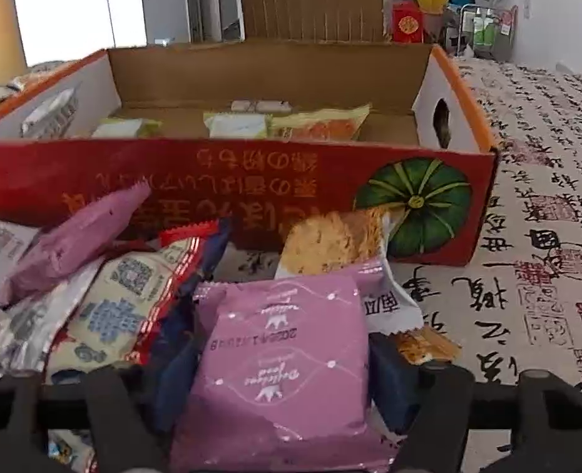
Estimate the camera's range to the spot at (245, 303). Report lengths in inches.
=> 5.6
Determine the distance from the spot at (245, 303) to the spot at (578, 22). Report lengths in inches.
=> 59.1
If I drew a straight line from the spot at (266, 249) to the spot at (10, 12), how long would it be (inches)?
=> 25.0
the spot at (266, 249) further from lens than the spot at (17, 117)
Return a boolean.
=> False
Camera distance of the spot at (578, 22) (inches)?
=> 44.4
